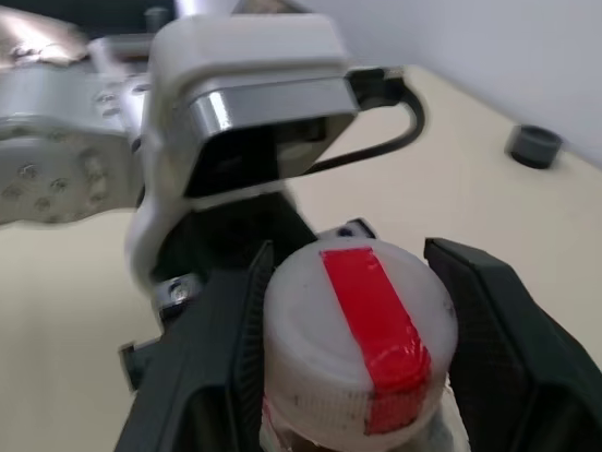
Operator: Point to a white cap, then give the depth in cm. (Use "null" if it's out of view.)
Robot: (x=358, y=333), 8 centimetres
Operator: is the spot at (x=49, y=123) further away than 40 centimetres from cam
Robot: no
